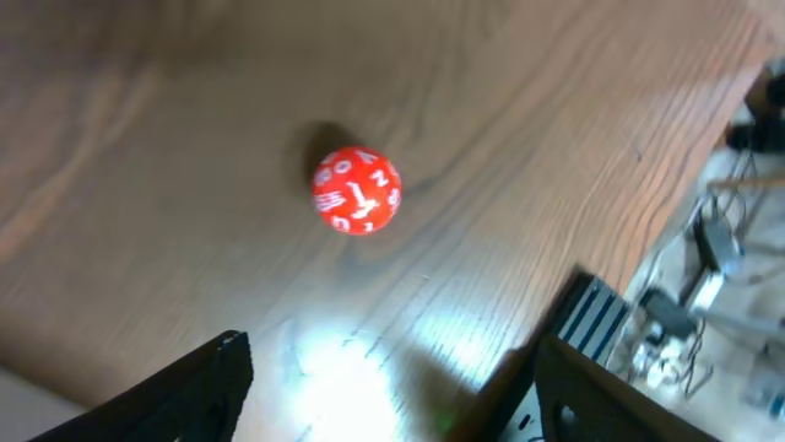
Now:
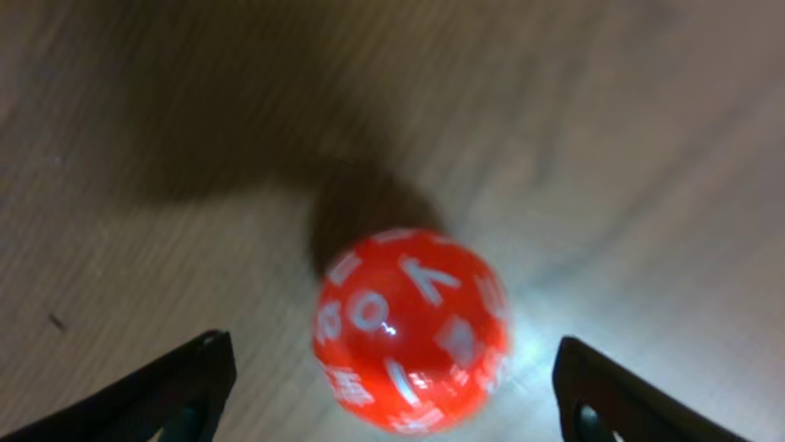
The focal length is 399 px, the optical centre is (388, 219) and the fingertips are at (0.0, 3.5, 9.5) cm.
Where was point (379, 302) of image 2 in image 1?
[347, 163]
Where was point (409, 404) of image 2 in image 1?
[359, 202]
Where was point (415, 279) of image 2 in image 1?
[361, 156]
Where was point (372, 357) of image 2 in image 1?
[344, 183]
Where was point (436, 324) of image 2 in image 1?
[370, 170]
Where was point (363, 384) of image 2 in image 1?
[340, 195]
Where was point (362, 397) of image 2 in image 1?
[339, 201]
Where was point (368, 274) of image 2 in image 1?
[341, 156]
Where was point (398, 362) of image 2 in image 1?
[355, 184]
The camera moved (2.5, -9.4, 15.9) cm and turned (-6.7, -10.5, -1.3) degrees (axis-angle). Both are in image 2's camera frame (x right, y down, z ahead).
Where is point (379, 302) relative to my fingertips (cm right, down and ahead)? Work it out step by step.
Same point in image 1: (347, 163)
Lens distortion: small
With the camera's turn undone = (347, 163) rotated by (6.7, 10.5, 1.3) degrees = (422, 114)
Shift in y = 114 - 302 = -188 px
Pixels from centre = 114 - 219 = -105 px
Depth = (focal length * move down - pixels from centre * move ahead) / shift = (399 * (-9.4) - (-105) * 15.9) / (-188) = (-3750.6 - (-1669.5)) / (-188) = -2081.1 / (-188) = 11.1 cm
Right of the camera = (x - centre x) * depth / focal length = (379 - 388) * 11.1 / 399 = -0.3 cm
Down from the camera = (y - centre y) * depth / focal length = (302 - 219) * 11.1 / 399 = 2.3 cm
From the fingertips = (right, down, depth) - fingertips = (-0.3, 2.3, 11.1) - (0.0, 3.5, 9.5) = (-0.3, -1.2, 1.6) cm
If I closed now, would that point be between the fingertips? no
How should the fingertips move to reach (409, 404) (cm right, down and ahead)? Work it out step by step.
Same point in image 1: (359, 202)
Lens distortion: small
With the camera's turn undone = (359, 202) rotated by (6.7, 10.5, 1.3) degrees = (433, 155)
Shift in y = 155 - 404 = -249 px
Pixels from centre = 155 - 219 = -64 px
Depth = (focal length * move down - pixels from centre * move ahead) / shift = (399 * (-9.4) - (-64) * 15.9) / (-249) = (-3750.6 - (-1017.6)) / (-249) = -2733 / (-249) = 11.0 cm
Right of the camera = (x - centre x) * depth / focal length = (409 - 388) * 11.0 / 399 = 0.6 cm
Down from the camera = (y - centre y) * depth / focal length = (404 - 219) * 11.0 / 399 = 5.1 cm
From the fingertips = (right, down, depth) - fingertips = (0.6, 5.1, 11.0) - (0.0, 3.5, 9.5) = (0.6, 1.6, 1.5) cm
If I closed now, would that point be between the fingertips? no
